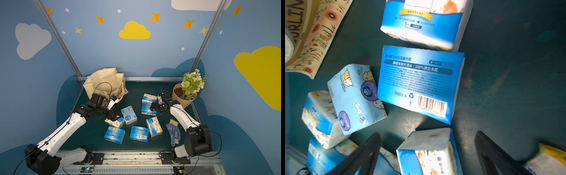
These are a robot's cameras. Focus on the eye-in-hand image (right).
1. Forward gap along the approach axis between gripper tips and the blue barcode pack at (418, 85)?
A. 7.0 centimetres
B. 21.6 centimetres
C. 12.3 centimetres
A.
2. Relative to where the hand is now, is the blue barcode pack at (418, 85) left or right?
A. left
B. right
A.
